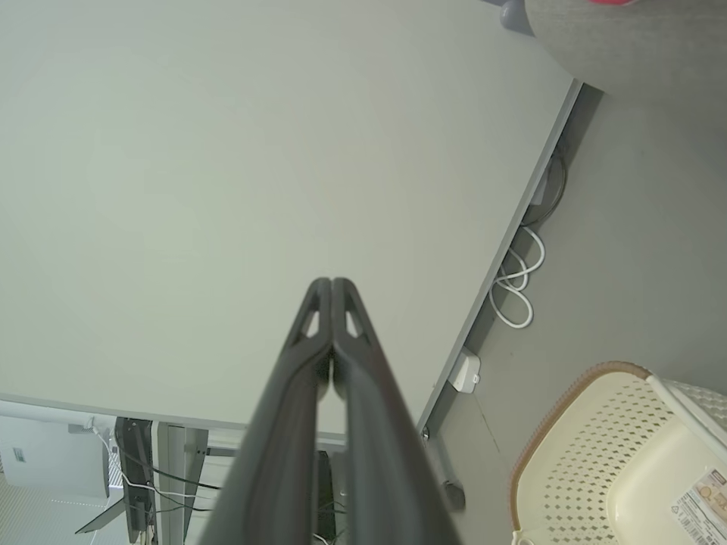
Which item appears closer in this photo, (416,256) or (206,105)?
(206,105)

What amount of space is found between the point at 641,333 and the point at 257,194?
0.628 m

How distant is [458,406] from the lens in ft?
3.167

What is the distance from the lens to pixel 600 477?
1.680 ft

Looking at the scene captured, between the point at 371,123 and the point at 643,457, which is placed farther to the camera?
the point at 371,123

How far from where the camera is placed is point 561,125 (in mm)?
666

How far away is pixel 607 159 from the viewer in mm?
644

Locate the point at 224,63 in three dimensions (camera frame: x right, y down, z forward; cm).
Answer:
(-21.1, -31.8, 53.8)

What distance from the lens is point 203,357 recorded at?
793mm

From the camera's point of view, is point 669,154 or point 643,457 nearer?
point 643,457

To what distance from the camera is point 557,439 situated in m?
0.482

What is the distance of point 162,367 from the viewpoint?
2.588 feet

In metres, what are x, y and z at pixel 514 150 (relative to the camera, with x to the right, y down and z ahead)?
(0.267, -0.218, 0.675)

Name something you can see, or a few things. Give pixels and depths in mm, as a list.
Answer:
- basket (649, 462): 483 mm

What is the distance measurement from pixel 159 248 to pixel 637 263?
0.788m

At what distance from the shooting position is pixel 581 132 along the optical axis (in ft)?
2.327

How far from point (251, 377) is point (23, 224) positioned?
1.752 feet

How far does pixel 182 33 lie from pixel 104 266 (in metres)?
0.433
